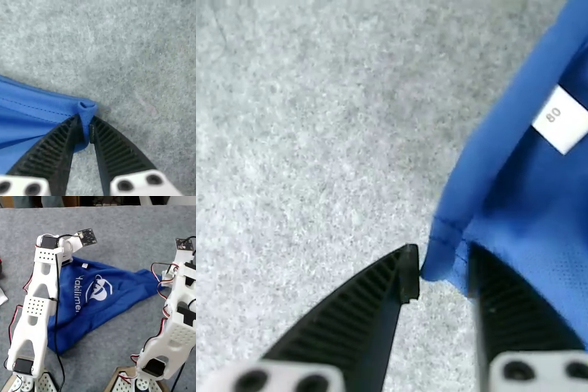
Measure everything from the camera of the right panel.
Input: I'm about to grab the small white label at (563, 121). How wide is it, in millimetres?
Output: 16 mm wide.
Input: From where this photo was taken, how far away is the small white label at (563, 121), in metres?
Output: I'd estimate 0.121 m.
